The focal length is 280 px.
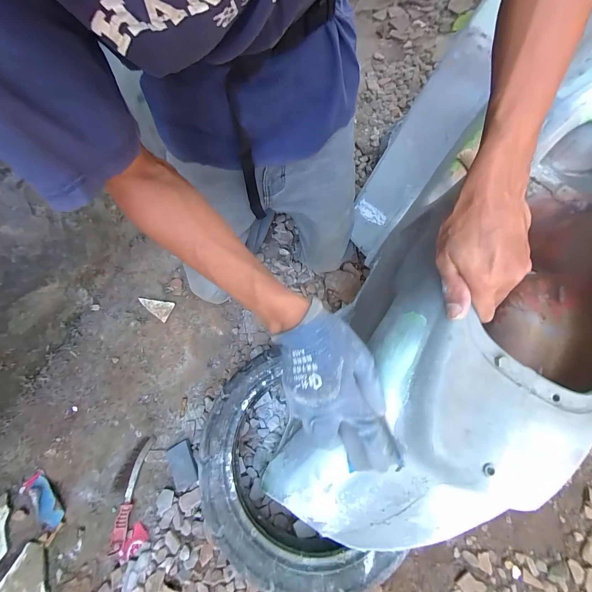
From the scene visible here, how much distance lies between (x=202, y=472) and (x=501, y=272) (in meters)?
0.585

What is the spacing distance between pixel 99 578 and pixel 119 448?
244mm

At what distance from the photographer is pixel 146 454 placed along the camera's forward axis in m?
0.664

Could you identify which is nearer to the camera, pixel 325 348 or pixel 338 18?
pixel 325 348

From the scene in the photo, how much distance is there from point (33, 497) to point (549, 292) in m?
1.083

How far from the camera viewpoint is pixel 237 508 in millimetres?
529

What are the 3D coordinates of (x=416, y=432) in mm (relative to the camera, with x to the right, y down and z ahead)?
(125, 142, 295)

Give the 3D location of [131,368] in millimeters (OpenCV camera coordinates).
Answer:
(-430, 189, 742)

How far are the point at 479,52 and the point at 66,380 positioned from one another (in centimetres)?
133.0

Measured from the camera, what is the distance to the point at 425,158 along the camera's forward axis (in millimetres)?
788

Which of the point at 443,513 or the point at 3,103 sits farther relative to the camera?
the point at 443,513

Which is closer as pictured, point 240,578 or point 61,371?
point 240,578

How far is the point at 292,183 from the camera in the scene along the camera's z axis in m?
0.567

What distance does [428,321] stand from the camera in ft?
1.039

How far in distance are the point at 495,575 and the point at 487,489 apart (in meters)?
0.493

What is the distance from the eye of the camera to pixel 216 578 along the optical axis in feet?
1.910

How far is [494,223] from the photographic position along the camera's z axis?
28.0 cm

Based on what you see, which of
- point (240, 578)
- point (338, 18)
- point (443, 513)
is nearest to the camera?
point (443, 513)

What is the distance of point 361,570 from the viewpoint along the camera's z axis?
1.593 feet

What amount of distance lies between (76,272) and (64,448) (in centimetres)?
41.5

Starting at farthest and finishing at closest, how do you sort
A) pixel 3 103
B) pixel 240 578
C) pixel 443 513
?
pixel 240 578 > pixel 443 513 > pixel 3 103

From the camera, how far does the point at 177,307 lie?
80.3 cm

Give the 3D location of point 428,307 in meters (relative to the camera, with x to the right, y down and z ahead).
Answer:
(0.151, 0.014, 0.324)
